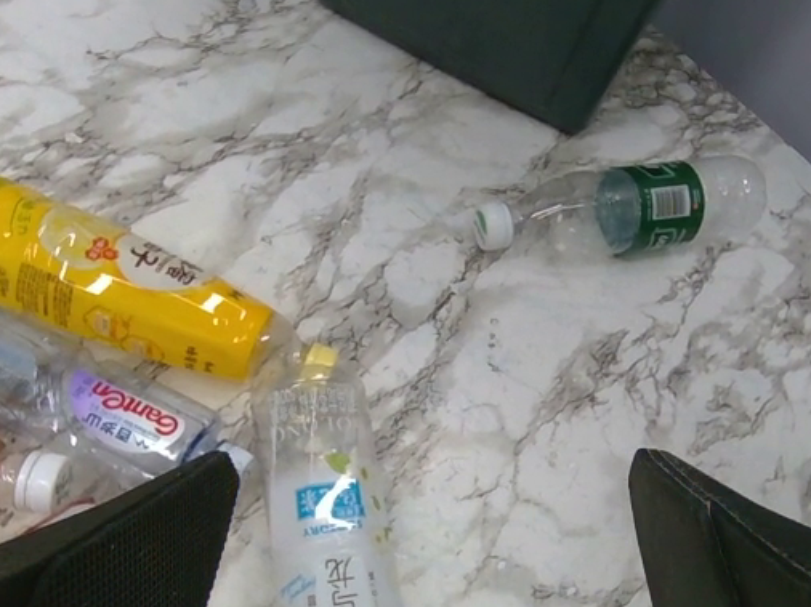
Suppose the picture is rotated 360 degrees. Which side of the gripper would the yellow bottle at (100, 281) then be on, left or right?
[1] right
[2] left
2
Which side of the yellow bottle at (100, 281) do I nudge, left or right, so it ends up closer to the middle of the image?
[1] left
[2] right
1
